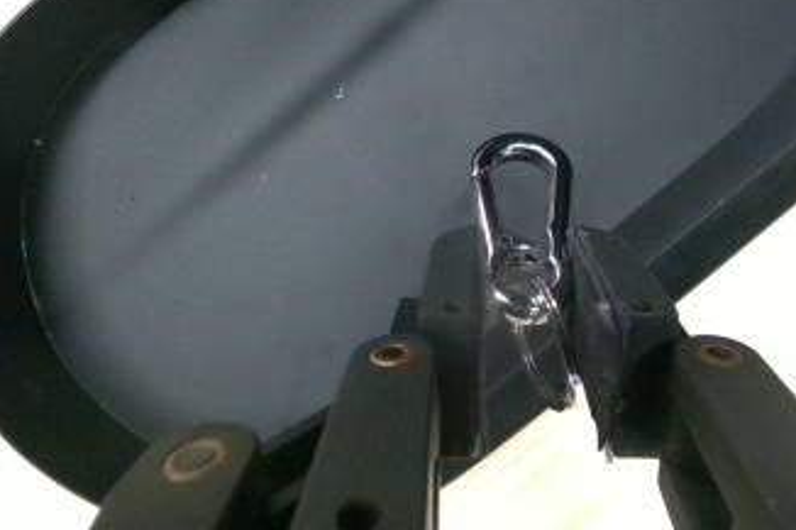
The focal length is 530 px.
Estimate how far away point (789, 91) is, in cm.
17.0
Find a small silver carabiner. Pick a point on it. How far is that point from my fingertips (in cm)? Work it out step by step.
Where the fingertips would meet: at (521, 272), depth ≈ 11.4 cm
Small silver carabiner: at (516, 255), depth ≈ 10.5 cm
Forward = object depth - fingertip depth = 10.5 - 11.4 = -0.9 cm
Right of the fingertips ≈ -0.2 cm
Down from the fingertips ≈ -0.4 cm
Distance = sqrt(forward^2 + right^2 + down^2) = sqrt((-0.9)^2 + (-0.2)^2 + (-0.4)^2) = 1.0 cm
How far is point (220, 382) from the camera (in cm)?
16.0
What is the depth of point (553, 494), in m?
0.176
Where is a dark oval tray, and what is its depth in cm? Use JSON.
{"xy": [233, 106], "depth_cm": 15.2}
